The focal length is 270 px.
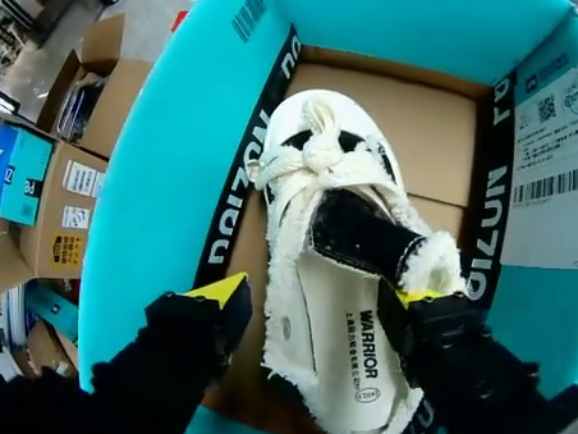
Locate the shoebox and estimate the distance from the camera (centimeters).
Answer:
[173, 136], 11.7 centimeters

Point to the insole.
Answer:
(359, 356)

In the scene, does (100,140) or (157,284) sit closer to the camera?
(157,284)

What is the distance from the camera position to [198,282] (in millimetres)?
170

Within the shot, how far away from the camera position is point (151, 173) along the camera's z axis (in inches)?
4.36

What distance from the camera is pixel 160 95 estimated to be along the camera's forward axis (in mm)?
100

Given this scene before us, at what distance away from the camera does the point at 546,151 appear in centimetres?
10.7

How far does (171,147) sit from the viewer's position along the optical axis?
119mm

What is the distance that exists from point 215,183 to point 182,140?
0.043 metres

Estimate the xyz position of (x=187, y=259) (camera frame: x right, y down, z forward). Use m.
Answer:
(-0.061, 0.026, 0.153)

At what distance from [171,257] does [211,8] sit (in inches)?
5.26

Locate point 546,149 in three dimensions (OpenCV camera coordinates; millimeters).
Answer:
(160, -36, 107)

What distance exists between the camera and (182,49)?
0.100m

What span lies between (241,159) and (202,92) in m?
0.063

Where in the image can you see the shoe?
[333, 277]

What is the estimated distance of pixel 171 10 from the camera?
1.380 metres

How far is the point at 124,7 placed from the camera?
1.609m

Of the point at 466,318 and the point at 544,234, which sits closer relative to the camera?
the point at 466,318

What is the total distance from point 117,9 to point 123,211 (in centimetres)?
299.4

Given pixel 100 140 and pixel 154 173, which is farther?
pixel 100 140
